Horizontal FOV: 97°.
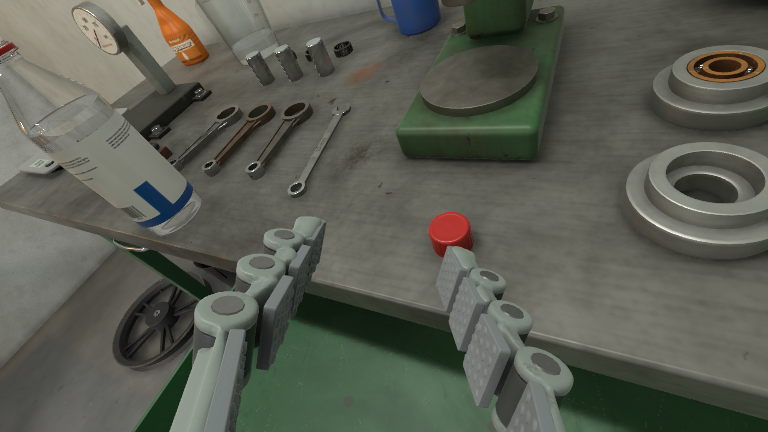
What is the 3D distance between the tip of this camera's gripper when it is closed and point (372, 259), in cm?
15.8

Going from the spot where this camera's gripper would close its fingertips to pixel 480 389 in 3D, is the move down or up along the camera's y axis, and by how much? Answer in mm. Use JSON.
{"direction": "down", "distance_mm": 28}

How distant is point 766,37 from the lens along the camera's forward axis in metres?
0.331

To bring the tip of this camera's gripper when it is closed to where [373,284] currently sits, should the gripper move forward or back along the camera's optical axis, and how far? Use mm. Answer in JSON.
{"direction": "forward", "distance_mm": 139}

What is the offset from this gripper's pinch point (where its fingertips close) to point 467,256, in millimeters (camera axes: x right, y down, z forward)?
(38, -6, 5)

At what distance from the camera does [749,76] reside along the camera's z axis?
10.42 inches

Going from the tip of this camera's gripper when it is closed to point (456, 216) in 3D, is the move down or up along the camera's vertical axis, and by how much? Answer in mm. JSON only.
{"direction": "up", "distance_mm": 23}

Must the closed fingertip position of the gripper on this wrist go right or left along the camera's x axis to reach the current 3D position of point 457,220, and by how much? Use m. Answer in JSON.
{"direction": "right", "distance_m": 0.060}

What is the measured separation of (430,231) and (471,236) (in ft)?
0.109

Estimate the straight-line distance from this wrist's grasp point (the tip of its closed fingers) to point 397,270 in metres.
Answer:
0.143

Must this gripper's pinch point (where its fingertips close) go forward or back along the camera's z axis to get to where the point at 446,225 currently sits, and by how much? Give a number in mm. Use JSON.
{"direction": "forward", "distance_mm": 128}

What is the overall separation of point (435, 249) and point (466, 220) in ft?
0.116

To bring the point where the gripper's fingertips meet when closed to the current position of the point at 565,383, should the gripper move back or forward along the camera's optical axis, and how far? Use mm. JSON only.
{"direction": "back", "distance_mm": 61}

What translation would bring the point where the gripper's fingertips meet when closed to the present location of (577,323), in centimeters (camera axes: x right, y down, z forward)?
(12.5, 4.5, 7.1)

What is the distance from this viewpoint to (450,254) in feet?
0.514

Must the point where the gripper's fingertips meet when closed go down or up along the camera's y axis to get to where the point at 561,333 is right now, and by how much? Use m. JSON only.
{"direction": "down", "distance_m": 0.051}

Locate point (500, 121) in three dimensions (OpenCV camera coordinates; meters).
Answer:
(0.106, -0.086, 0.310)

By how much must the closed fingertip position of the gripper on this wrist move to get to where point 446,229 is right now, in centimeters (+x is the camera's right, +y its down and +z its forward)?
(5.1, -1.3, 12.5)

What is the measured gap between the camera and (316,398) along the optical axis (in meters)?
0.394

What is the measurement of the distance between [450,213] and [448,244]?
0.099 feet
